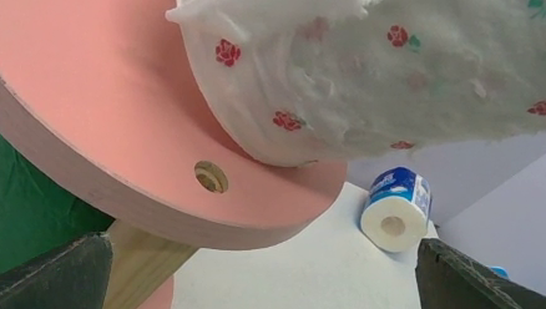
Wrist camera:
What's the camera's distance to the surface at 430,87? 14.9 centimeters
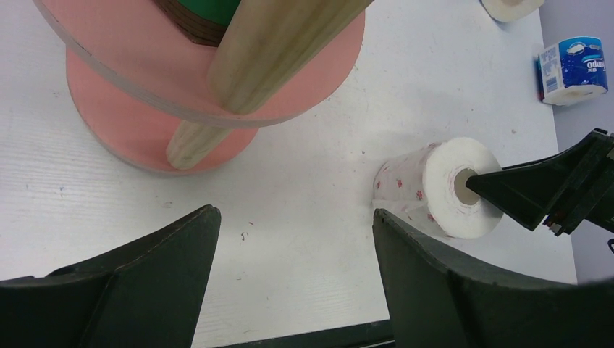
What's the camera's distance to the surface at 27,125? 26.3 centimeters
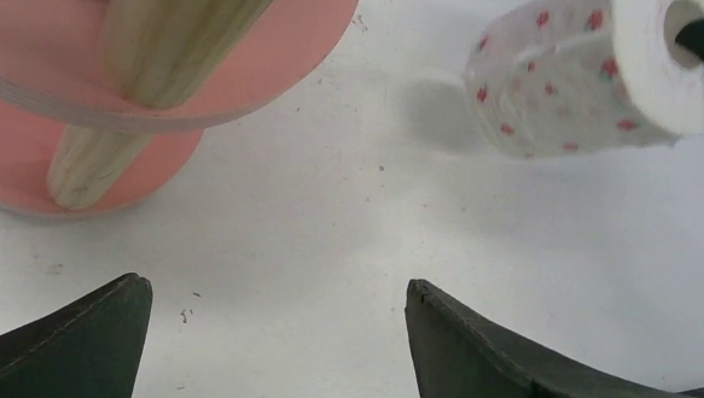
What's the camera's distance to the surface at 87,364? 9.9 centimeters
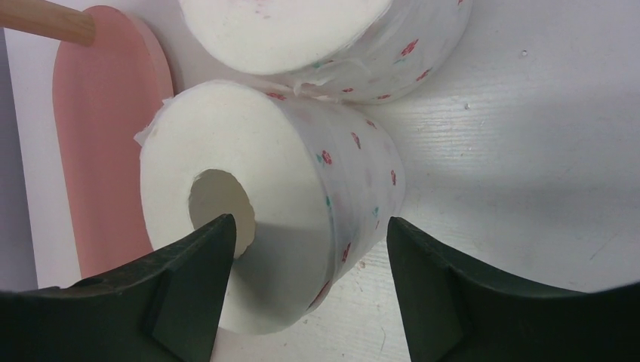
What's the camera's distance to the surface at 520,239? 18.9 centimeters
